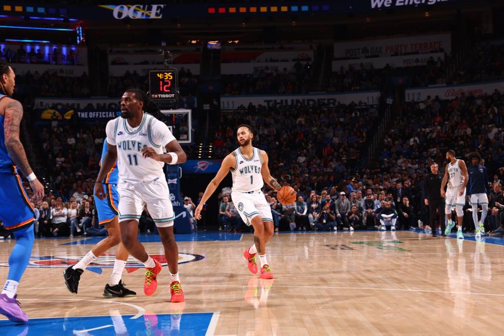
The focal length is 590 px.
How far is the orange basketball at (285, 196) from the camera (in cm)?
853.1
